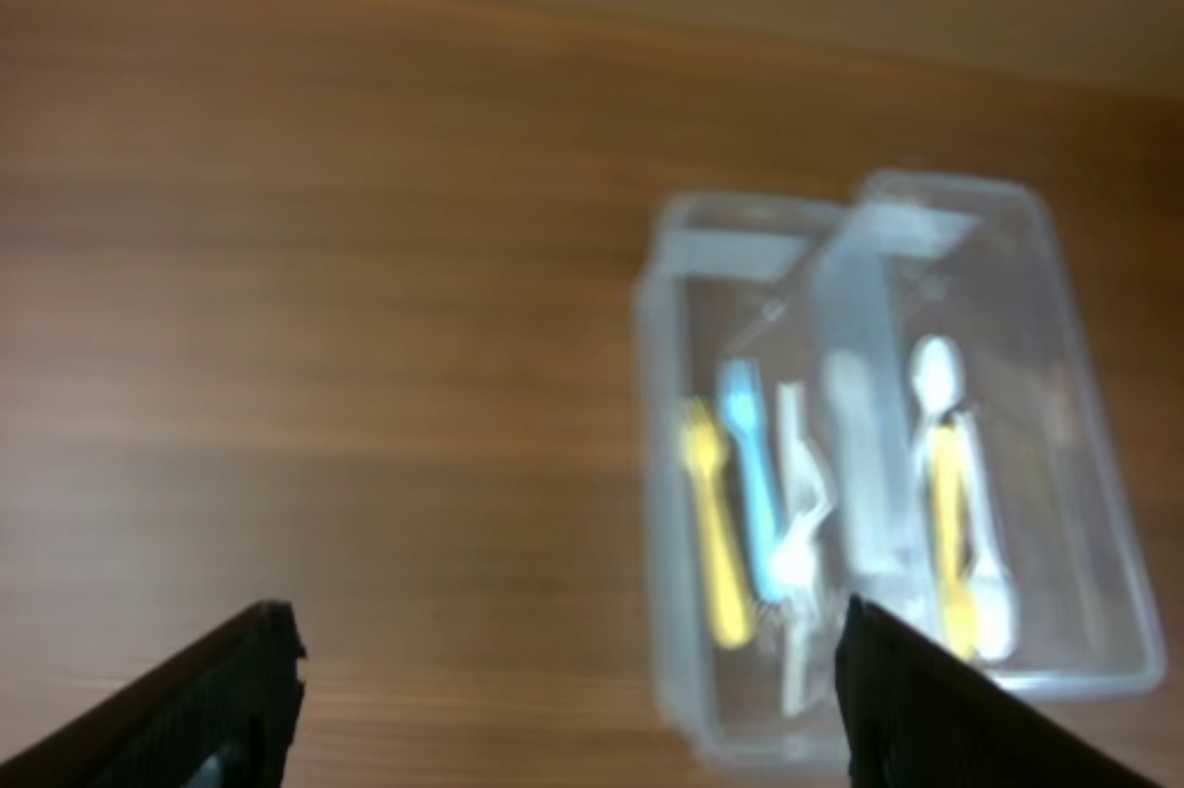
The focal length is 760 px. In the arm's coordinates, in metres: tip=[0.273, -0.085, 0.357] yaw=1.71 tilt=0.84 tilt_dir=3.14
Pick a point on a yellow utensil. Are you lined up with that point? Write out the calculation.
Yellow utensil: pixel (705, 450)
Spot straight below the gripper: (463, 660)
Error right in the image ≈ 0.150 m
Error up in the image ≈ 0.133 m
Image right, in the arm's axes = (cos(yaw), sin(yaw)) = (cos(1.71), sin(1.71)) = (-0.139, 0.990)
Image up, in the arm's axes = (-sin(yaw), cos(yaw)) = (-0.990, -0.139)
Move = error right * image right + error up * image up = 0.150 * (-0.139, 0.990) + 0.133 * (-0.990, -0.139) = (-0.153, 0.130) m
Goal = tip + move = (0.273, -0.085) + (-0.153, 0.130) = (0.120, 0.045) m
Length of the move = sqrt((-0.153)^2 + 0.130^2) = 0.201 m
Lined up (within 0.02 m)? 0.201 >= 0.02, so no
